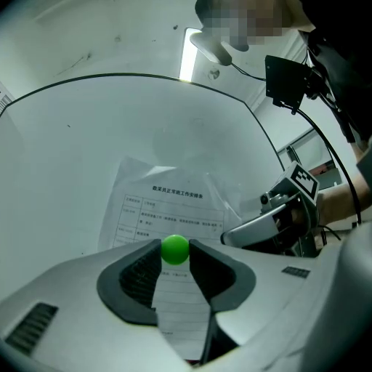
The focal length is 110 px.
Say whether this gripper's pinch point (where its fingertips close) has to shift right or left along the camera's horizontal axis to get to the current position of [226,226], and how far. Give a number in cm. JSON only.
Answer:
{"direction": "right", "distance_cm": 8.0}

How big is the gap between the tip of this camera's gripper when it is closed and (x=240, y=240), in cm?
7.4

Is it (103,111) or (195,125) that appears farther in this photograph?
(195,125)

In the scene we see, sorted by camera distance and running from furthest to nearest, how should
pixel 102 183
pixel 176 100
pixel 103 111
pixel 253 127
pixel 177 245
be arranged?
pixel 253 127, pixel 176 100, pixel 103 111, pixel 102 183, pixel 177 245

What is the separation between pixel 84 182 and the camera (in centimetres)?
12.7

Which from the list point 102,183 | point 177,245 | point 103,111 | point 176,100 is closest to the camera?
point 177,245

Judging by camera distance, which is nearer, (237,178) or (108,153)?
(108,153)

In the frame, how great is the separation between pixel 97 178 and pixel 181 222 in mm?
150

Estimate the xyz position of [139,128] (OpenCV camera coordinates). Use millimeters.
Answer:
(-90, -116, 192)

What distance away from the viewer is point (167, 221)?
16.1cm

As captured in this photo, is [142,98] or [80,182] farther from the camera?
[142,98]

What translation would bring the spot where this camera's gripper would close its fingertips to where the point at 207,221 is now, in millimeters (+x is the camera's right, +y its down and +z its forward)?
(41, 8, 75)

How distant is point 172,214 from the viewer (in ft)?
0.55

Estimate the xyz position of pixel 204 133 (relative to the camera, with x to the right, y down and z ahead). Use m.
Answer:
(0.050, -0.132, 0.259)

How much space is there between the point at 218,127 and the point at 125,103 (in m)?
0.25

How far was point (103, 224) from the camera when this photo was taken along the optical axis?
0.407ft

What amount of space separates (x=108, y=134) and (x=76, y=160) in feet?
0.24

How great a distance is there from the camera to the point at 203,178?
21.1 cm

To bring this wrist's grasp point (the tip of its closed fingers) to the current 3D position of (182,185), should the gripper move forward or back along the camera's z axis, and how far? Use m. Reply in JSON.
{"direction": "forward", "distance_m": 0.079}

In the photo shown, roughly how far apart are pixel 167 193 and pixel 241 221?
16.6 centimetres

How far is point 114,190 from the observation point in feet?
0.47

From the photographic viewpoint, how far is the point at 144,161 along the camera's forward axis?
6.90 inches

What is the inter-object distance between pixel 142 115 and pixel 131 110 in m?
0.03

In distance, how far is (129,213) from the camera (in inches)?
5.64

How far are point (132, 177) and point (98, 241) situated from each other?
4.22 inches

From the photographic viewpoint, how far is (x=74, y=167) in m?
0.12

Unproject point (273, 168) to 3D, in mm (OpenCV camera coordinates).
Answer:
(330, -64, 361)
